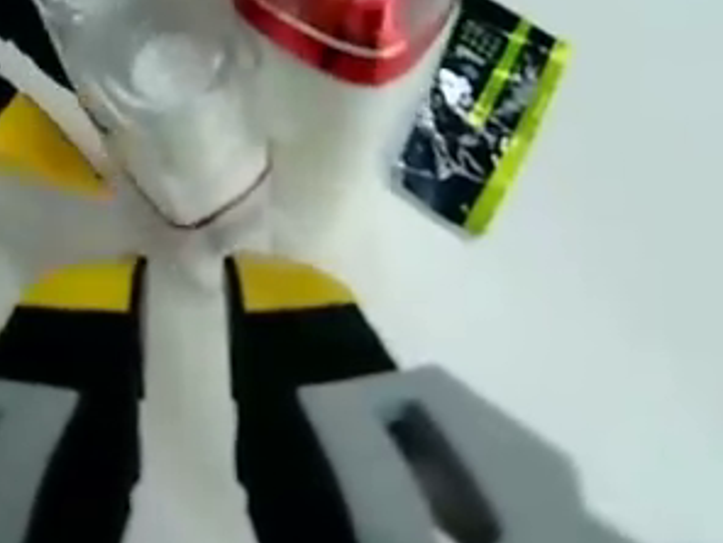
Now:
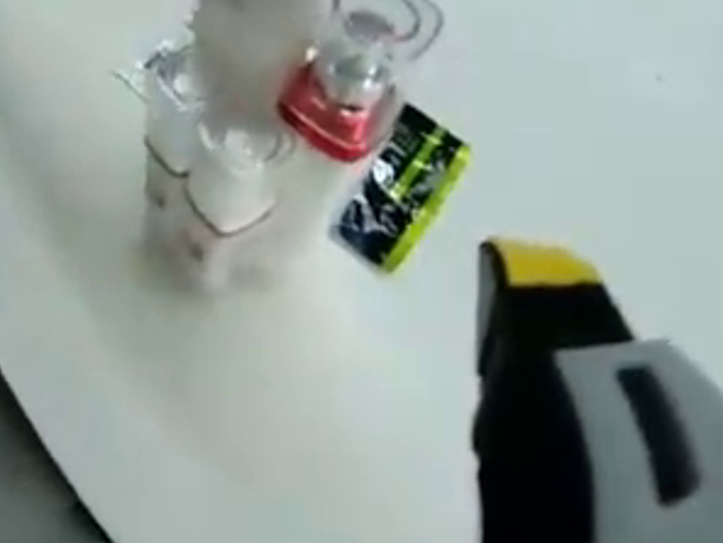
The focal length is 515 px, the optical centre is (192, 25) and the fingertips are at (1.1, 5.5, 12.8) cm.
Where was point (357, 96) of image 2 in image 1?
out of view
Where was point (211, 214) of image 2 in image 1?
[158, 193]
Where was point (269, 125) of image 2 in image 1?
[212, 28]
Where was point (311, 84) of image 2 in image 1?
out of view
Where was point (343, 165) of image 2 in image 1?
[363, 84]
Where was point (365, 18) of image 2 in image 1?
out of view
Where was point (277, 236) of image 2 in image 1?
[285, 209]
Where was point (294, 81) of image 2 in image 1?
out of view
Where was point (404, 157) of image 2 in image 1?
[483, 67]
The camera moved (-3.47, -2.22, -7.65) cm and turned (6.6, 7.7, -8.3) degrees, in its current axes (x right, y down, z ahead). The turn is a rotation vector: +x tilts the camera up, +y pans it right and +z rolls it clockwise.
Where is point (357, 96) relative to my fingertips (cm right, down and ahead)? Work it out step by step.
In image 1: out of view, so can't triangulate
Depth by eye ≈ 15.4 cm
Right of the camera ≈ 5.2 cm
Down from the camera ≈ 2.2 cm
From the fingertips = (right, down, depth) - fingertips = (5.2, 2.2, 15.4) - (1.1, 5.5, 12.8) = (4.1, -3.3, 2.6) cm
Between the fingers? no
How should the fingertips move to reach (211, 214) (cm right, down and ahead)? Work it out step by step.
In image 1: (158, 193)
Lens distortion: small
With the camera's turn undone = (158, 193) rotated by (-6.6, -7.7, 8.3) degrees = (54, 253)
Parallax in x = 54 - 211 = -157 px
Pixels from centre = 54 - 192 = -138 px
Depth = (focal length · move right - pixels from centre · move ahead) / parallax = (515 · (-3.47) - (-138) · (-7.65)) / (-157) = (-1787.05 - 1055.7) / (-157) = -2842.75 / (-157) = 18.1 cm
Right of the camera ≈ 0.7 cm
Down from the camera ≈ 7.0 cm
From the fingertips = (right, down, depth) - fingertips = (0.7, 7.0, 18.1) - (1.1, 5.5, 12.8) = (-0.4, 1.5, 5.3) cm
Between the fingers? no
